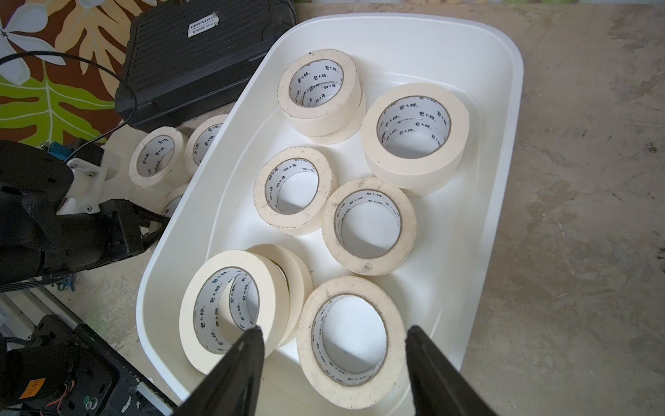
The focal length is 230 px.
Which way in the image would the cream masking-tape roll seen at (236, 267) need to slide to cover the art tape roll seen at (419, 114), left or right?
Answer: Right.
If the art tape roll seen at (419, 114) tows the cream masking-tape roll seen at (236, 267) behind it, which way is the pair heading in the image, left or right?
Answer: Right.
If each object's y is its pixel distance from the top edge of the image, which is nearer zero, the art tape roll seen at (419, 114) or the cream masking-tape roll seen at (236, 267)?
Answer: The art tape roll.
